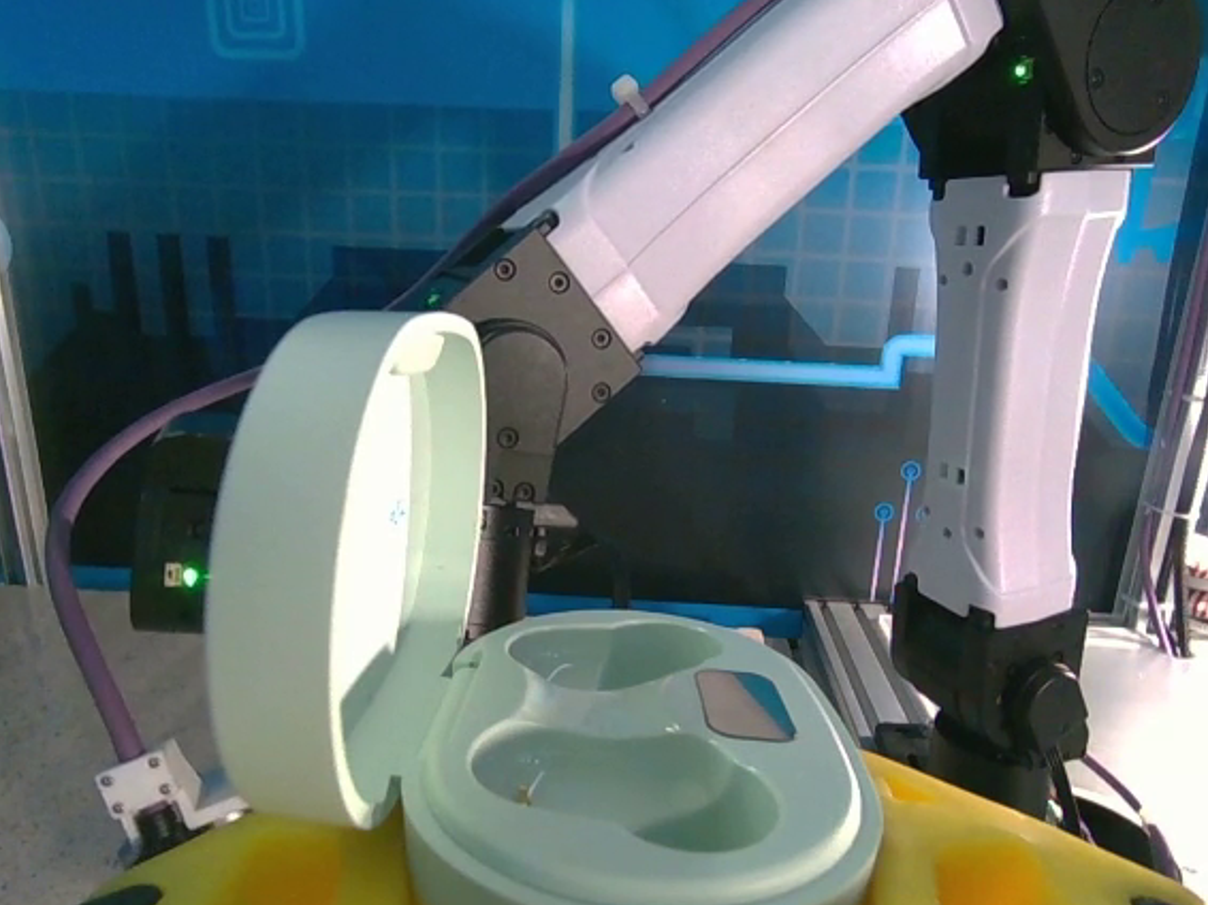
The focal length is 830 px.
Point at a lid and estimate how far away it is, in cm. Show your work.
Location: (355, 474)
Opposite edges: (307, 819), (376, 314)
Span in the image = √((376 - 307)² + (819 - 314)²) = 510 px
Real span ≈ 4.5 cm
Depth = focal length × real span / span in the image = 830 × 4.5 / 510 = 7.3 cm
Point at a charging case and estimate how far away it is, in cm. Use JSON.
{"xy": [643, 820], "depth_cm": 7.5}
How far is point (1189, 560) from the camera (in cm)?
70.2
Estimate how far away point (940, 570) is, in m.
0.40
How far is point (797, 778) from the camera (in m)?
0.07
